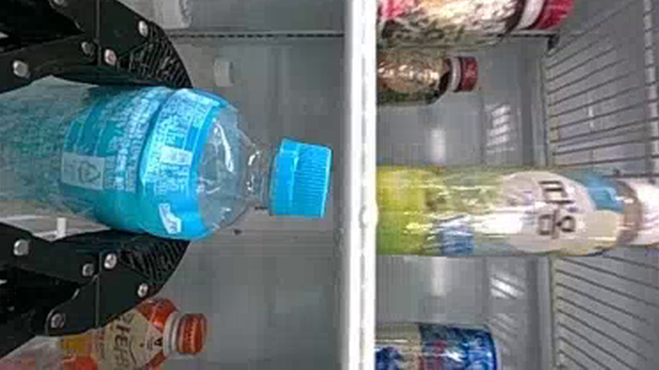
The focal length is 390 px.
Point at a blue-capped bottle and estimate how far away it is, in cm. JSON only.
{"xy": [135, 158], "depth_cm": 13.5}
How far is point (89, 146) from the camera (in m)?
0.138
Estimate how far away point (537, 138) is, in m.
0.537
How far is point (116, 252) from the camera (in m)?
0.129
